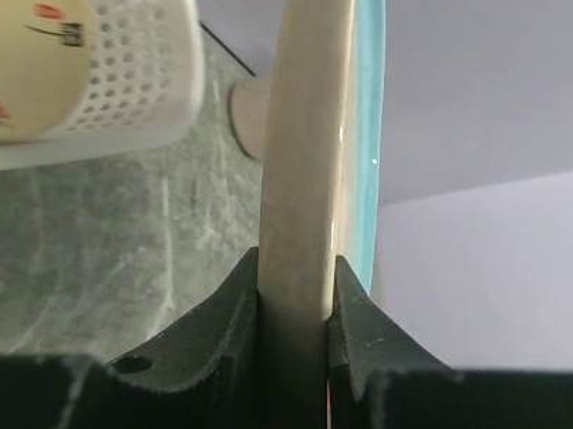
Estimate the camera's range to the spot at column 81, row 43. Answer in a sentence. Seen from the camera, the spot at column 81, row 43 lies at a depth of 25.5 centimeters.
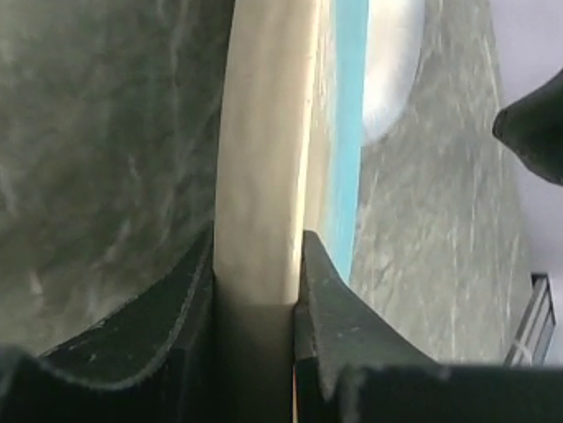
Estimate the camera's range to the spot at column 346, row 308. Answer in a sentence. Seen from the camera, the spot at column 346, row 308 lies at a depth of 9.6 centimeters.
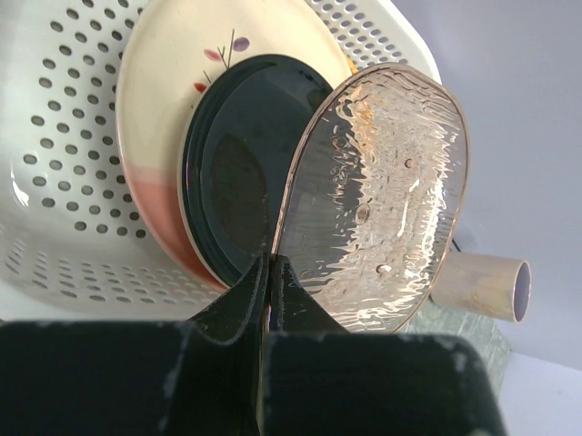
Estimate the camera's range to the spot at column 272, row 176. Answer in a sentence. Seen from the camera, the spot at column 272, row 176 lies at a depth of 21.9 centimeters.
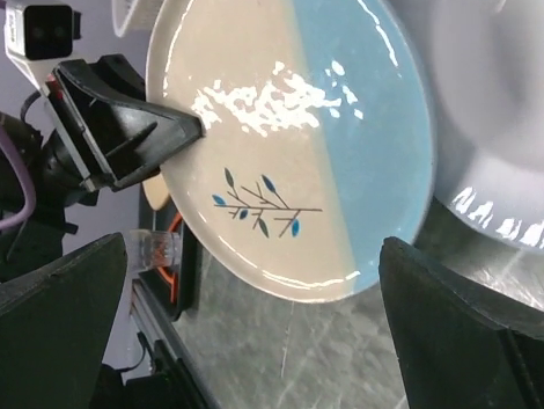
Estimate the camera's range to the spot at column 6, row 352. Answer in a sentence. Seen from the camera, the spot at column 6, row 352 lies at a depth of 8.2 centimeters.
